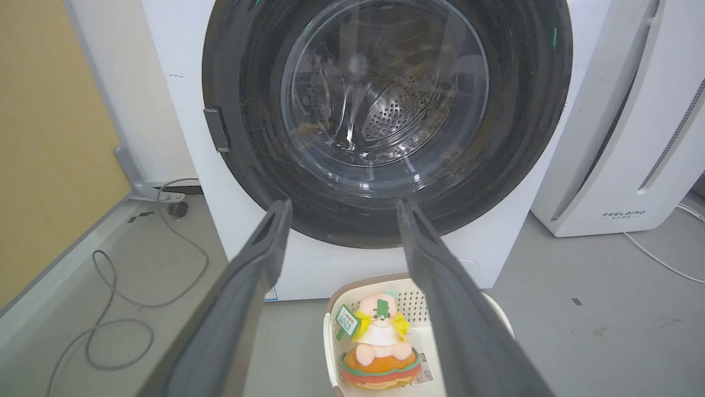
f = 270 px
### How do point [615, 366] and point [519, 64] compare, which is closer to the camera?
Point [519, 64]

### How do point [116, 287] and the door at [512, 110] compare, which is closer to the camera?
The door at [512, 110]

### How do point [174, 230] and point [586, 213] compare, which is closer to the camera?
Point [586, 213]

